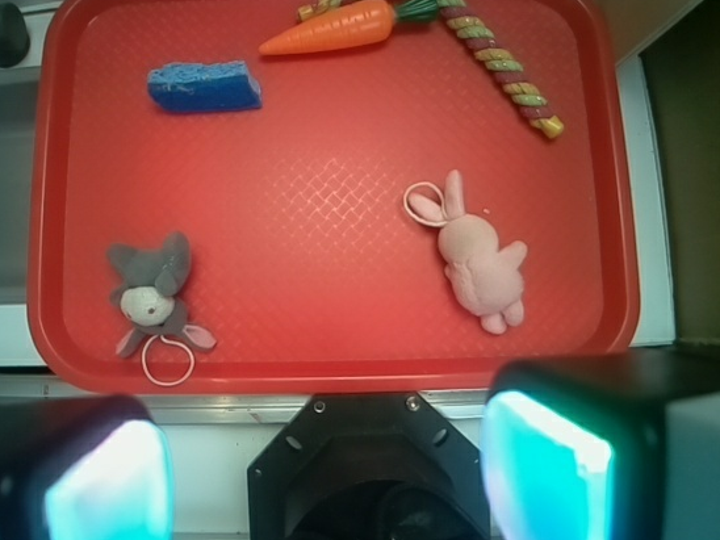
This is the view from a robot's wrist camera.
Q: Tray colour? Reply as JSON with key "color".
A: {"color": "red"}
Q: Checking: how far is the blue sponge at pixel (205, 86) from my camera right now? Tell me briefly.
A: 0.274 m.
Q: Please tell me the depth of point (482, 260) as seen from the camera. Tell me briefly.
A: Roughly 0.289 m.
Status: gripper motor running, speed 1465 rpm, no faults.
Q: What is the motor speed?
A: The motor speed is 1465 rpm.
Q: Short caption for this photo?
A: Small toys and other items on a tray
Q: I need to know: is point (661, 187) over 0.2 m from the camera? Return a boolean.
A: True
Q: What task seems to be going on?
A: A gripper seems to be positioned to pick up or sort items on a tray.
